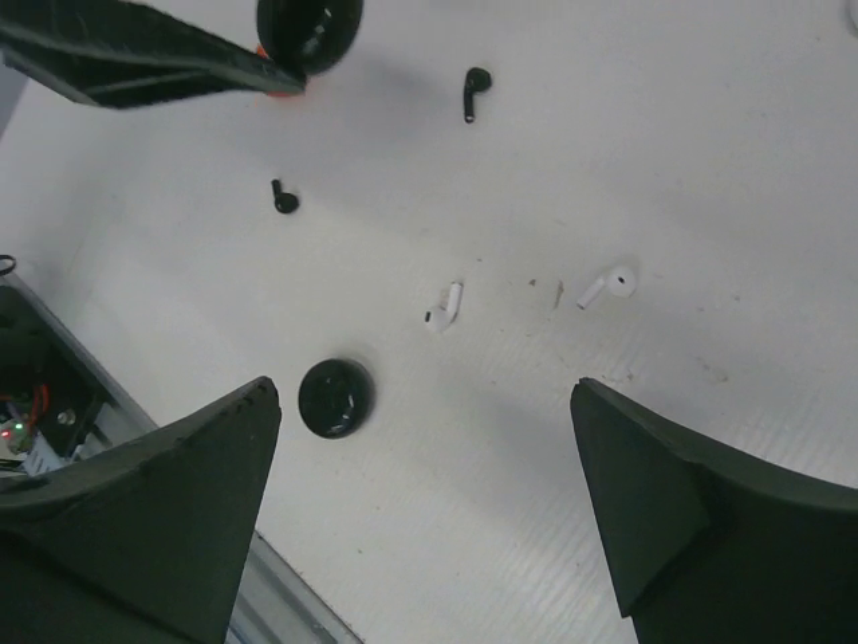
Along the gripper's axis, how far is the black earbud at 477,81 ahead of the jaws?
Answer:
That'd be 237 millimetres.
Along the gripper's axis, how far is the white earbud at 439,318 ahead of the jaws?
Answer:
That'd be 115 millimetres.
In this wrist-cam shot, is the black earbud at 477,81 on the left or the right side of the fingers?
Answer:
Pretty sure it's right.
